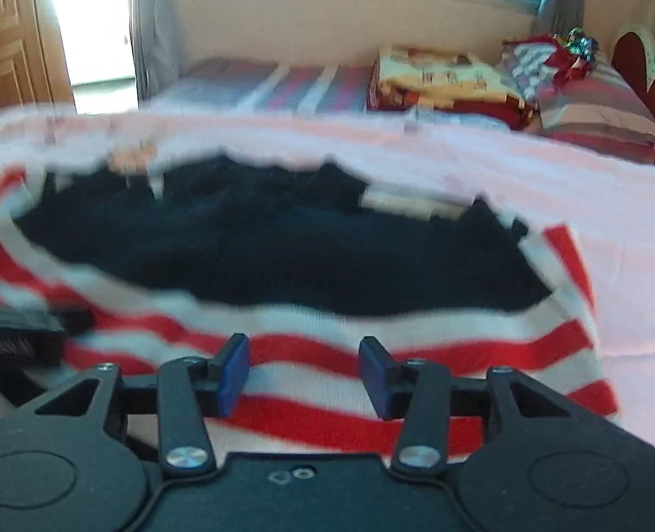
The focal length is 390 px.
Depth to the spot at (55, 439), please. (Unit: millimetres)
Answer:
53 millimetres
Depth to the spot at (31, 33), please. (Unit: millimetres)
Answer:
1492 millimetres
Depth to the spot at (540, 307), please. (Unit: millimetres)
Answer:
185 millimetres
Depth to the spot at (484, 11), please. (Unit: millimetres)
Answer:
1360 millimetres
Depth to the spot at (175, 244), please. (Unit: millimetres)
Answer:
221 millimetres
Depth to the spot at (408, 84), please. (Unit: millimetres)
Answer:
1067 millimetres
